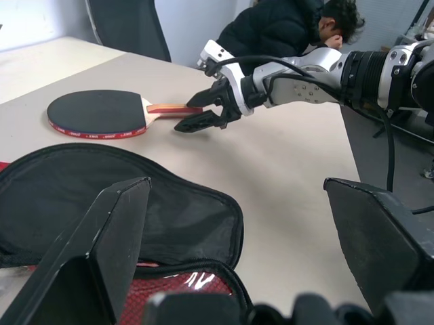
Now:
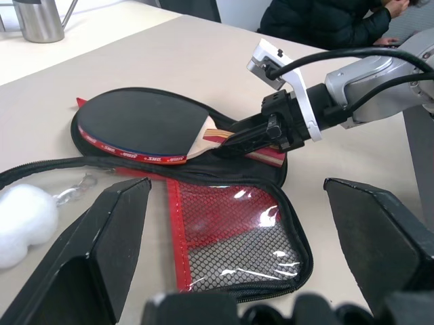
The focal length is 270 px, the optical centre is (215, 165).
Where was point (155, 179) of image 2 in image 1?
hidden
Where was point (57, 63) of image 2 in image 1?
out of view
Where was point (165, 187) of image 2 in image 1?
hidden
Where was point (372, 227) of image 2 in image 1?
on the gripper
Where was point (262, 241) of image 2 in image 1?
out of view
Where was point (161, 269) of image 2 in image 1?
out of view
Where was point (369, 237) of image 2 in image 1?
on the gripper
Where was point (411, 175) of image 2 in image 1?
hidden
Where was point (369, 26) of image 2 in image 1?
hidden
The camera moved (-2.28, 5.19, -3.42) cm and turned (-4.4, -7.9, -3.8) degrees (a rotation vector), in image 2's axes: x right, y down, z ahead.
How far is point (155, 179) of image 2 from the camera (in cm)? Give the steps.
In image 1: hidden, so can't triangulate
Depth ≈ 27.6 cm
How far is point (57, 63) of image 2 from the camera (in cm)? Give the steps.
In image 1: out of view, so can't triangulate
Depth ≈ 45.6 cm
